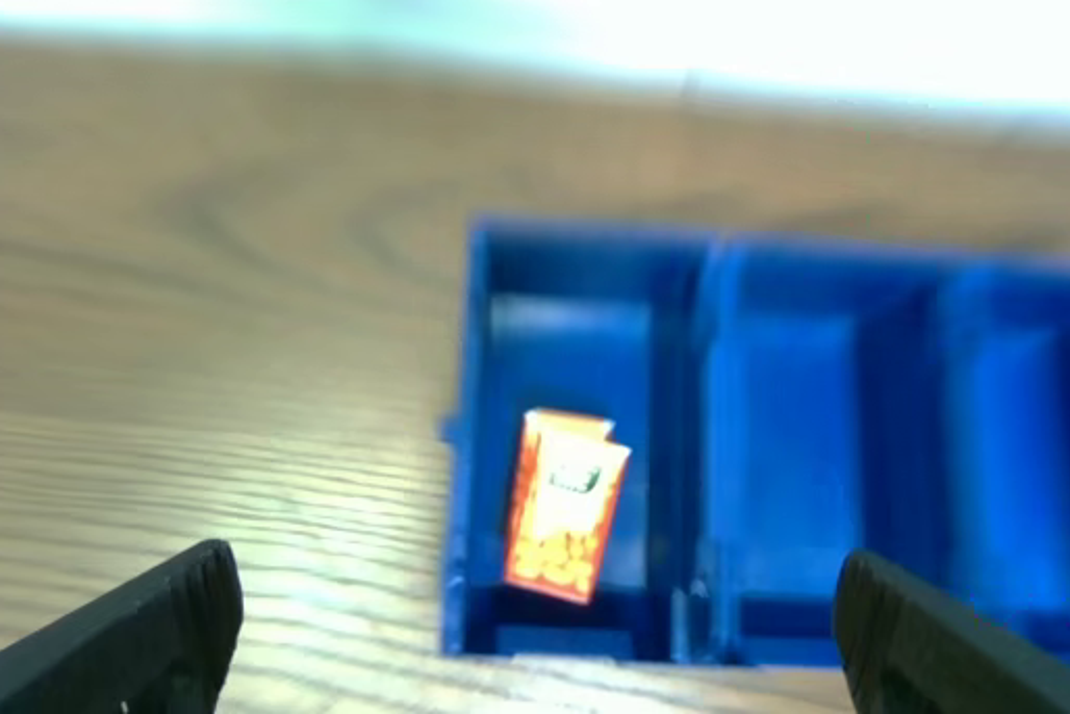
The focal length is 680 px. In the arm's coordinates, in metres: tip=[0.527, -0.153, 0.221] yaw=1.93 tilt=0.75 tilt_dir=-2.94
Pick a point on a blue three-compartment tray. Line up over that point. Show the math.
Blue three-compartment tray: pixel (923, 404)
Going straight down, the gripper lands at: (480, 550)
Offset right in the picture ≈ 0.179 m
Offset up in the picture ≈ 0.063 m
Picture right, in the arm's axes = (cos(yaw), sin(yaw)) = (cos(1.93), sin(1.93)) = (-0.352, 0.936)
Picture up, in the arm's axes = (-sin(yaw), cos(yaw)) = (-0.936, -0.352)
Move = offset right × picture right + offset up × picture up = 0.179 × (-0.352, 0.936) + 0.063 × (-0.936, -0.352) = (-0.122, 0.145) m
Target = tip + move = (0.527, -0.153) + (-0.122, 0.145) = (0.405, -0.008) m
Distance to move = √((-0.122)² + 0.145²) = 0.189 m
Lined up before the move (within 0.02 m)? 0.189 ≥ 0.02, so no
